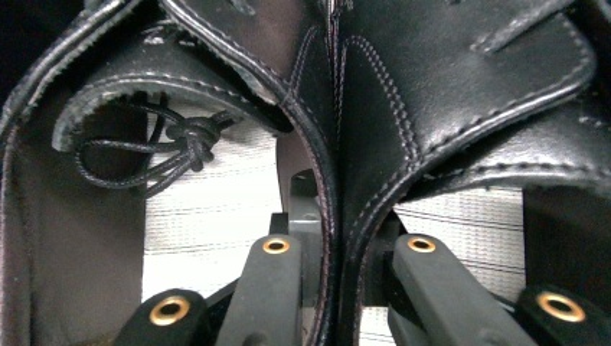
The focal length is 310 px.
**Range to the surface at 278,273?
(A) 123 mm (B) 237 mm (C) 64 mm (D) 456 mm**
C

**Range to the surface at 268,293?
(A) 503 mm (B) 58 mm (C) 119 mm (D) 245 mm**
B

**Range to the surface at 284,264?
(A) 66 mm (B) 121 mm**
A

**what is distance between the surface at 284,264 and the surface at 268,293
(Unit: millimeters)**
9 mm

